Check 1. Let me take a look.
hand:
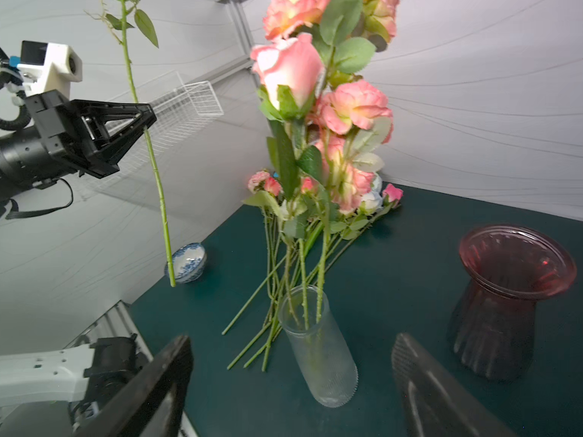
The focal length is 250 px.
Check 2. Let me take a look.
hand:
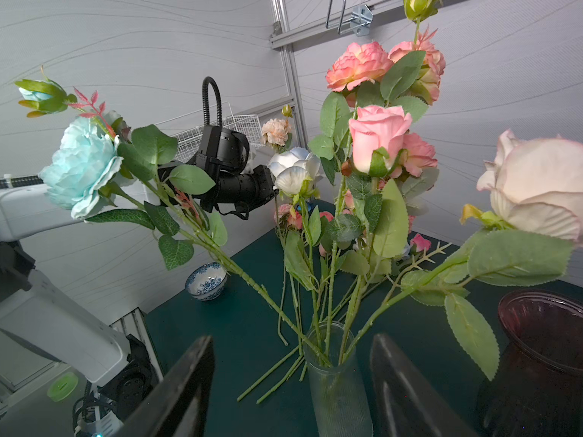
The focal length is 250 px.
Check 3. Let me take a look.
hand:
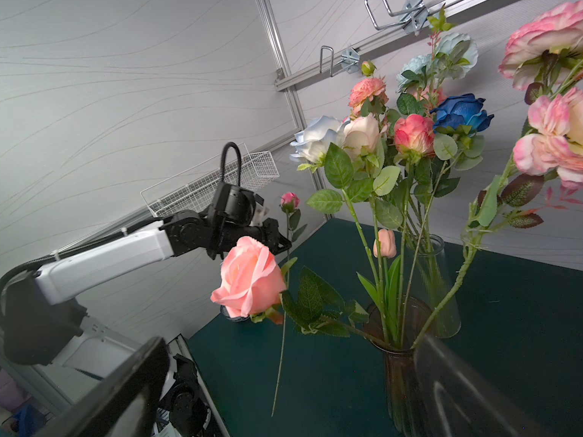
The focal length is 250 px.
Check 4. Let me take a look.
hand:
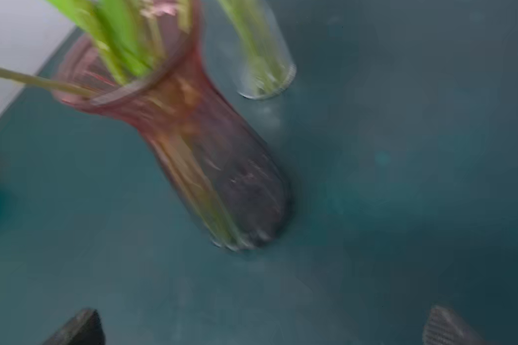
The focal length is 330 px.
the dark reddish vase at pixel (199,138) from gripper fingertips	0.16 m
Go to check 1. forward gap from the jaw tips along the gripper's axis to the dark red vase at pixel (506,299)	0.15 m
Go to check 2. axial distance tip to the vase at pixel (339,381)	0.13 m
